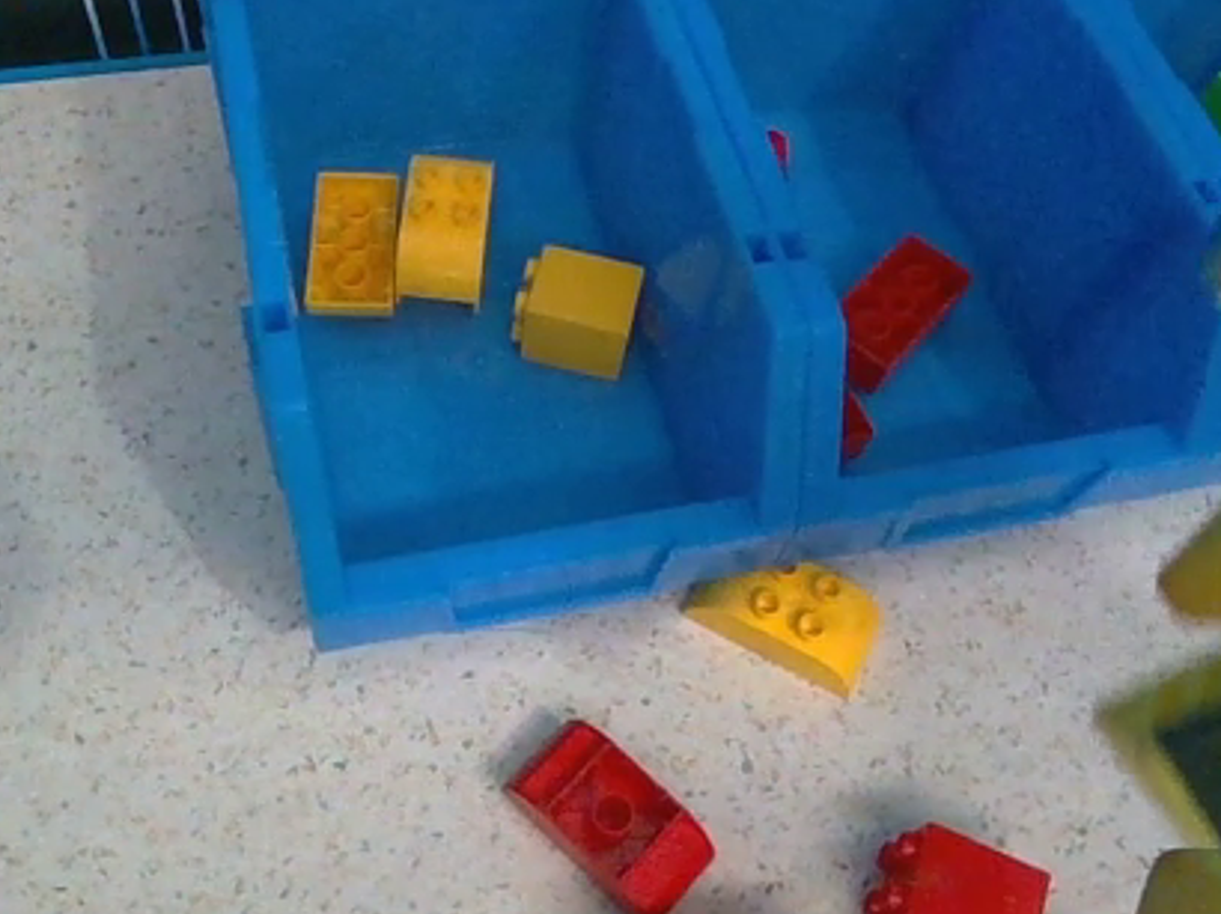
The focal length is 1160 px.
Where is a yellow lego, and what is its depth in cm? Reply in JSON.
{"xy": [787, 617], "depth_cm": 38.9}
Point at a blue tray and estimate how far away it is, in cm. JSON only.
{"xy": [483, 576], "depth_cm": 34.6}
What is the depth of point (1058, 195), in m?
0.43
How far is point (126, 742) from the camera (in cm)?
37.0
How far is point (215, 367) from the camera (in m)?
0.44
